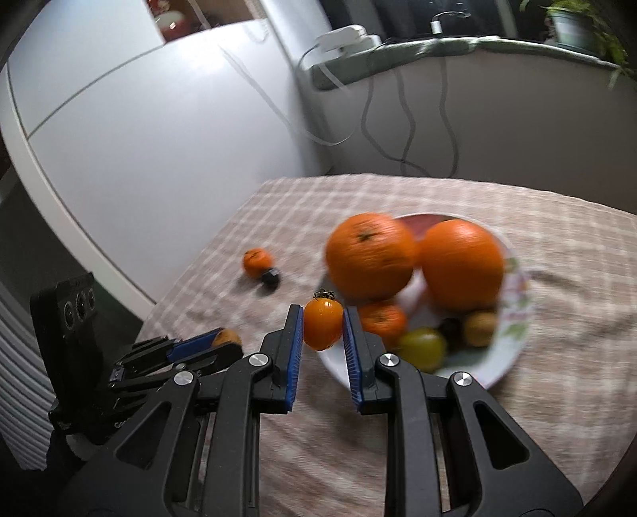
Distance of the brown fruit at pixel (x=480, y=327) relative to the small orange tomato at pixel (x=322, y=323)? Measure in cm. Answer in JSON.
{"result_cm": 10.3}
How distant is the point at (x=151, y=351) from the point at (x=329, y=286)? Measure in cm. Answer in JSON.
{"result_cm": 16.9}
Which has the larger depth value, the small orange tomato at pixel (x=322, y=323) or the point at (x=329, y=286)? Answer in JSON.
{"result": "point at (x=329, y=286)"}
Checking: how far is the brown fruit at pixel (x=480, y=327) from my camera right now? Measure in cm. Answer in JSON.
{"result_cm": 12.8}
